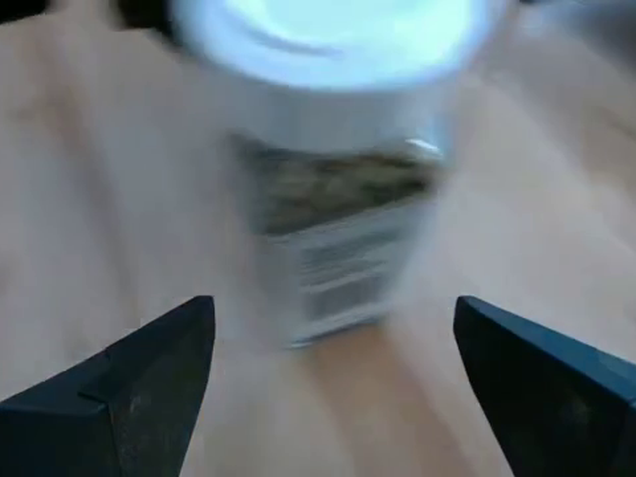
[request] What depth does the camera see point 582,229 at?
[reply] 17.3 centimetres.
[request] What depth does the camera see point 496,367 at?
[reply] 8.9 centimetres.
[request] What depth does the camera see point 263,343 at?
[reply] 14.7 centimetres.
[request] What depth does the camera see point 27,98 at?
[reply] 21.3 centimetres.
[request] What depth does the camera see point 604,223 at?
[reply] 17.5 centimetres.
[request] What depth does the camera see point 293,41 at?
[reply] 7.7 centimetres.
